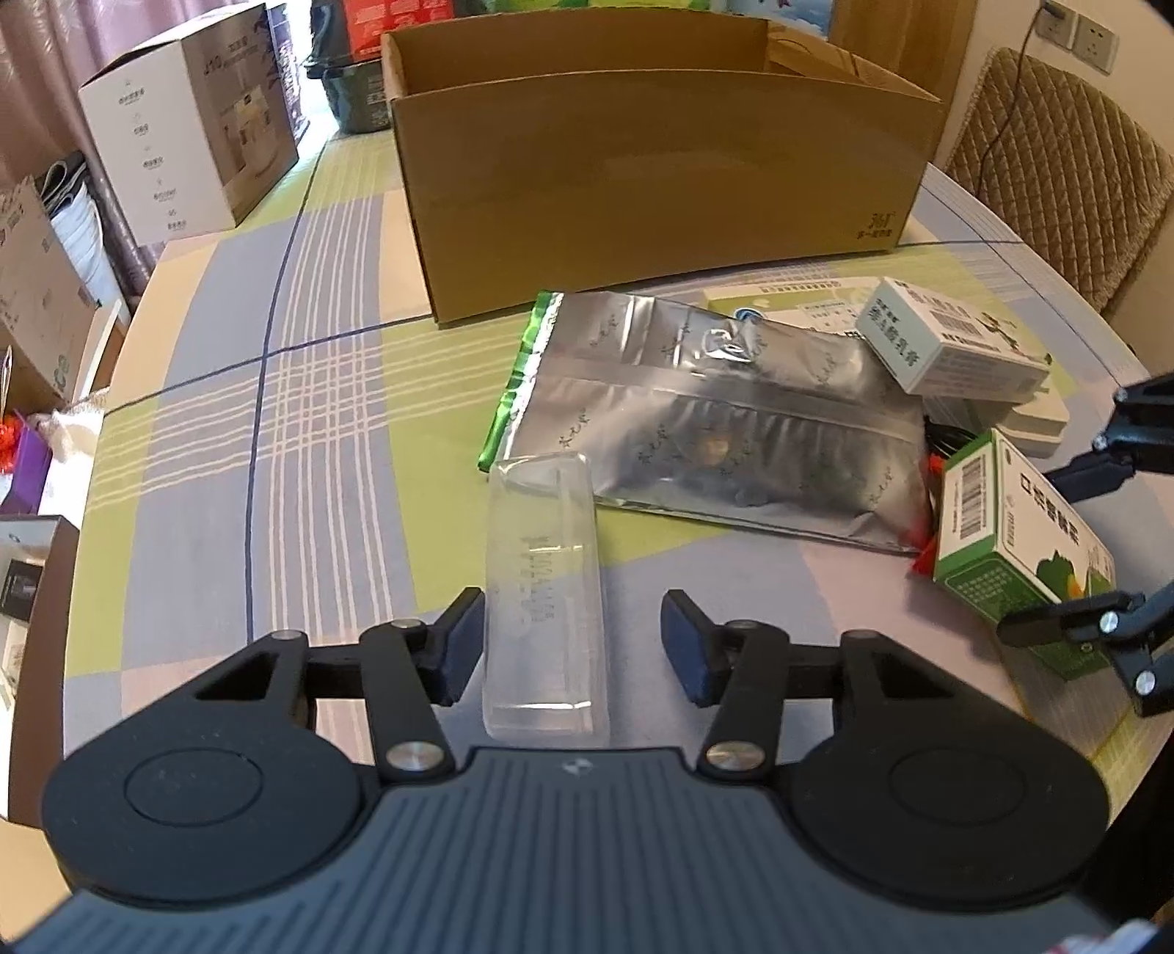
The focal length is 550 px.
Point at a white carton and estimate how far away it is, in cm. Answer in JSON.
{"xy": [939, 346], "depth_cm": 15.8}
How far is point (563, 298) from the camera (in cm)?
22.2
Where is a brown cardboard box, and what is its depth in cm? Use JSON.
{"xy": [572, 150], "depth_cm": 21.8}
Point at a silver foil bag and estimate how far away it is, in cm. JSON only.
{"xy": [695, 412], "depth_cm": 19.0}
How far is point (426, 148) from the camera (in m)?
0.196
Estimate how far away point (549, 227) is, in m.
0.251
